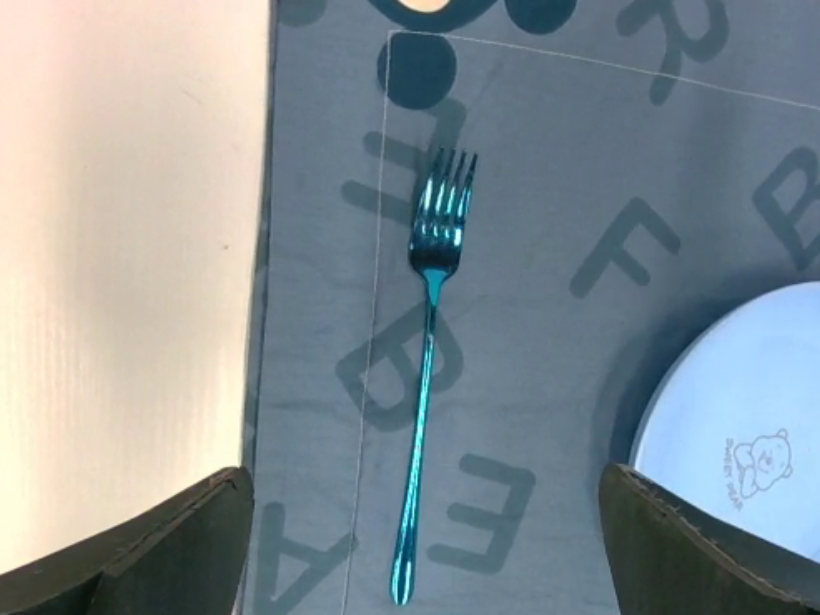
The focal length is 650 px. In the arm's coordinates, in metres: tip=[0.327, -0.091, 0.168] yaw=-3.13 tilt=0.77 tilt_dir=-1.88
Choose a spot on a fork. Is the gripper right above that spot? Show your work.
Fork: pixel (424, 366)
Spot straight below the gripper: (331, 394)
Gap right in the image ~ 0.043 m
Gap up in the image ~ 0.012 m
Image right, in the arm's axes = (cos(yaw), sin(yaw)) = (cos(-3.13), sin(-3.13)) = (-1.000, -0.012)
Image up, in the arm's axes = (-sin(yaw), cos(yaw)) = (0.012, -1.000)
Move = gap right * image right + gap up * image up = 0.043 * (-1.000, -0.012) + 0.012 * (0.012, -1.000) = (-0.043, -0.013) m
Target = tip + move = (0.327, -0.091) + (-0.043, -0.013) = (0.284, -0.104) m
Length of the move = sqrt((-0.043)**2 + (-0.013)**2) = 0.045 m
Lined up (within 0.02 m)? 0.045 >= 0.02, so no
